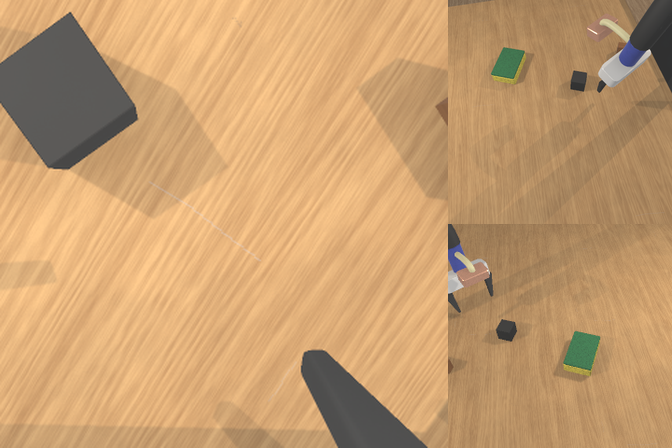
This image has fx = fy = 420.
Relative to the camera, the spot at pixel (161,252) sits at a depth of 20.0 centimetres.
Relative to the camera, the cube at pixel (62,95) sits at a depth of 14.7 centimetres.
Relative to the camera, the spot at pixel (35,433) sits at a depth of 19.9 centimetres.
Relative to the camera, the spot at pixel (270,368) sits at a depth of 21.6 centimetres.
